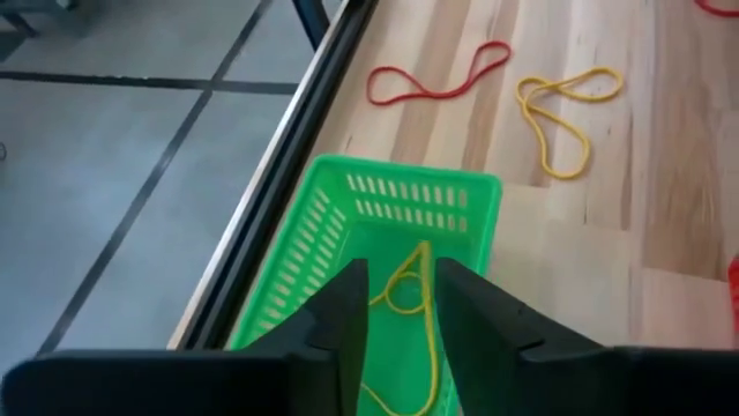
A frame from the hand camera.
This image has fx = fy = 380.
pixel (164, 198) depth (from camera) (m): 1.60
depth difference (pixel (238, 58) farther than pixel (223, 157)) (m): 0.34
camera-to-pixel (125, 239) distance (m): 1.54
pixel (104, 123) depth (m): 1.99
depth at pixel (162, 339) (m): 1.28
